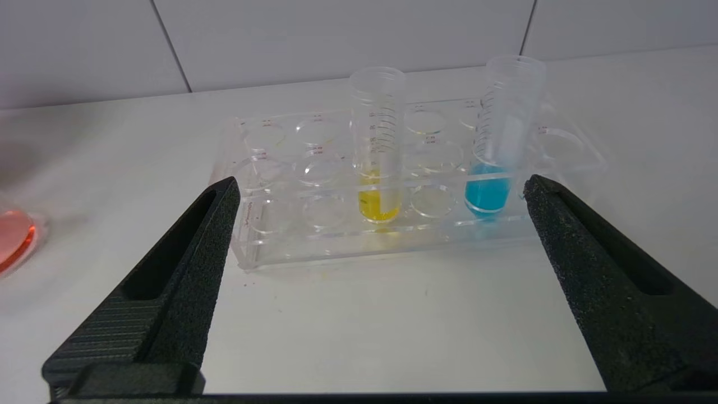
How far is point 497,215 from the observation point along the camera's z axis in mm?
274

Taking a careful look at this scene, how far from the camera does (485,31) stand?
41.9 centimetres

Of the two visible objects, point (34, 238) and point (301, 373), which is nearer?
point (301, 373)

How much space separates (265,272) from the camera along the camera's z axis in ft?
0.860

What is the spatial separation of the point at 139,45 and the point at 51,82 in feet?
0.399

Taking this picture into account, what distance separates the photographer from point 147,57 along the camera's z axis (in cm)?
40.5

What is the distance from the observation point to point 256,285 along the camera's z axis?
0.255 meters

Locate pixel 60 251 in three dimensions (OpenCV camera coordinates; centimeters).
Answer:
(-23.4, 4.1, 28.4)

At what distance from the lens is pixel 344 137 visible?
36.4 centimetres

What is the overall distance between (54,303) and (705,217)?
48.9cm

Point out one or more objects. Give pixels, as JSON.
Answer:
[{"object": "yellow tube", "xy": [378, 146]}]

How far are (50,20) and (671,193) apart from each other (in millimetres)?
606

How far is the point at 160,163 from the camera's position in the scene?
1.153 feet

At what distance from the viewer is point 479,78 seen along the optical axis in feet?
1.404

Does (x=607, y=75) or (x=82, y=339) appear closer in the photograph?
(x=82, y=339)

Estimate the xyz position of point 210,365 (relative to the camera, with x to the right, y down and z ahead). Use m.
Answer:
(-0.089, 0.102, 0.220)

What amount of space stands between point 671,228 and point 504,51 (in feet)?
0.877
